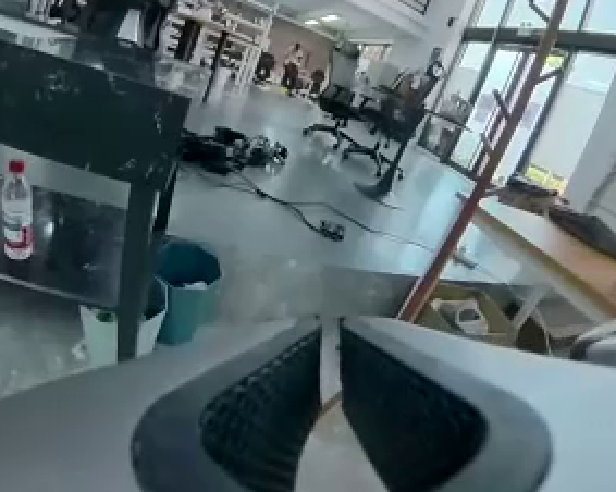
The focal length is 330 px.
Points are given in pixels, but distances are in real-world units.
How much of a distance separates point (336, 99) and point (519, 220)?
2.627 metres

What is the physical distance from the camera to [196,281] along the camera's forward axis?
3.793 feet

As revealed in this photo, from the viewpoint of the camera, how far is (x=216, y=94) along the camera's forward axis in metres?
3.647

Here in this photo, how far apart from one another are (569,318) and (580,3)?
4.504 m

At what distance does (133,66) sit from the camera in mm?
453

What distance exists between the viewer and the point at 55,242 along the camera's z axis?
75.9cm

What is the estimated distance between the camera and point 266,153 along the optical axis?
202.9 centimetres

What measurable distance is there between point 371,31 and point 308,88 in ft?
6.592

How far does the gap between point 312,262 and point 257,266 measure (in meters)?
0.209

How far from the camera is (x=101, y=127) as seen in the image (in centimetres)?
40.1

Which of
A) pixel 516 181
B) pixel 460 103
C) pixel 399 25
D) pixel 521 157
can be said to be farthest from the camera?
pixel 399 25

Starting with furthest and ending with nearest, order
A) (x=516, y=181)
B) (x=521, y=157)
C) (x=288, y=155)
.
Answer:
(x=521, y=157) > (x=516, y=181) > (x=288, y=155)

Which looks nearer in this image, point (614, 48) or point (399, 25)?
point (614, 48)

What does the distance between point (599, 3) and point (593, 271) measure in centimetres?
480.3

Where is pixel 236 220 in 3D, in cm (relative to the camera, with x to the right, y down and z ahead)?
(-29.3, -9.6, 134.2)

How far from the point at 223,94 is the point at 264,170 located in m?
2.410

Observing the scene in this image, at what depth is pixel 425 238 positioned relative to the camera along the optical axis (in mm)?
1919

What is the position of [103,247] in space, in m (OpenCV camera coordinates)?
(-0.542, 0.025, 0.826)

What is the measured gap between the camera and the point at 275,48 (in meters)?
5.652

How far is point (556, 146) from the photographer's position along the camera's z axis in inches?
140.99

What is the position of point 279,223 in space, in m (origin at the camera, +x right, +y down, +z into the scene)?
(-0.126, -0.098, 1.468)

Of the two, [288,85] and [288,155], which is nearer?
[288,155]

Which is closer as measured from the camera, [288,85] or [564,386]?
[564,386]
